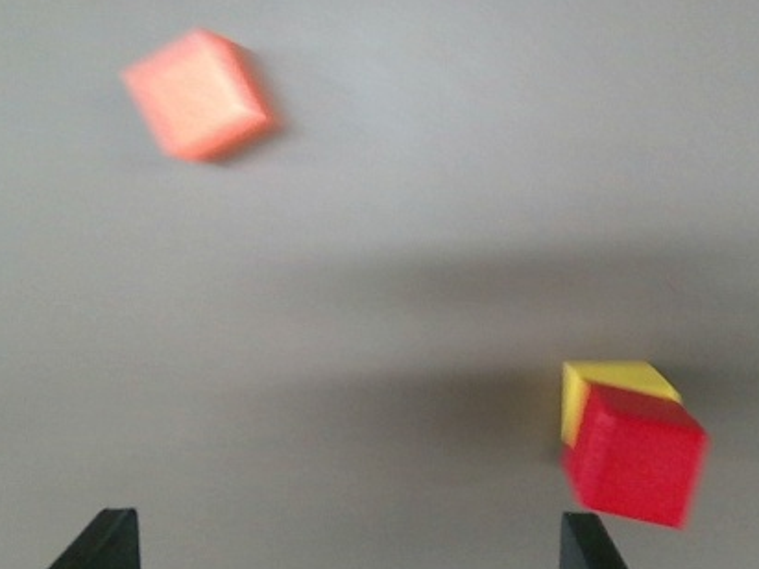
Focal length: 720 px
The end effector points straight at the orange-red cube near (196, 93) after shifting 0.092 m left and 0.128 m up.
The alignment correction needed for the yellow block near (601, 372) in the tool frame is 0.124 m right and 0.023 m down.
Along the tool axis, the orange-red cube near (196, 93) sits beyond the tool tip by 0.211 m.
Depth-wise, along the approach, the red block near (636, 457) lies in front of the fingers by 0.150 m.
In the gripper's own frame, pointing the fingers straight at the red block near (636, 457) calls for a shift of 0.116 m right and 0.040 m down.
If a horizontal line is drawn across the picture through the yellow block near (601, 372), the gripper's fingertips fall below it.
